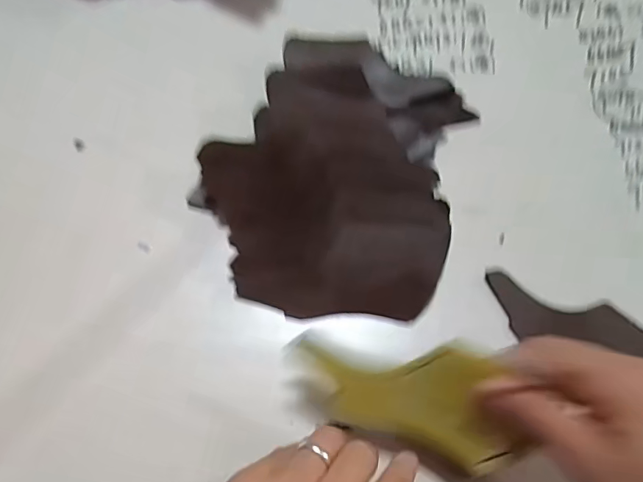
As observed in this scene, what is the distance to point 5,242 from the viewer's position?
0.37 m

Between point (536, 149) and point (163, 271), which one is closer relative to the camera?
point (163, 271)

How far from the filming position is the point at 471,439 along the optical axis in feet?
0.89

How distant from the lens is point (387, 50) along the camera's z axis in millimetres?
470

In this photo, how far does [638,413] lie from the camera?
0.21 meters

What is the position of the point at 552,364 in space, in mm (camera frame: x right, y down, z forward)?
(117, 62, 237)

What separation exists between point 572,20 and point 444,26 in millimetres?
138

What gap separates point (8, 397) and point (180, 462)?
133 millimetres

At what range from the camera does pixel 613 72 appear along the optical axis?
1.519 feet

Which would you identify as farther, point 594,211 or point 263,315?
point 594,211

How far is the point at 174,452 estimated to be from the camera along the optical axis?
305 millimetres

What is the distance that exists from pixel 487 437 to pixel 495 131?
27.1cm

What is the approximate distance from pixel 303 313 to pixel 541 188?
0.23 m

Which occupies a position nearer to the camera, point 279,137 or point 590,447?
point 590,447

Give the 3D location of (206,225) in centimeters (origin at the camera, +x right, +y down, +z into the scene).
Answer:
(-9.3, -1.3, 37.7)

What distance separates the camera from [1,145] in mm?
374

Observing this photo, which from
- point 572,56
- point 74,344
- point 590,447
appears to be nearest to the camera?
point 590,447

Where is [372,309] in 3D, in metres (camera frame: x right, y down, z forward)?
(0.038, 0.051, 0.349)

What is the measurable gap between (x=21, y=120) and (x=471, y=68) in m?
0.41

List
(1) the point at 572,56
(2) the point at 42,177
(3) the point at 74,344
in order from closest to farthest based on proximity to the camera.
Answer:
(3) the point at 74,344 → (2) the point at 42,177 → (1) the point at 572,56

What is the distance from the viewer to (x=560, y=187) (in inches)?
15.70

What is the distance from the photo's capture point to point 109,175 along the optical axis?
1.320 ft

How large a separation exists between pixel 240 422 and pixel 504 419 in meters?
0.17
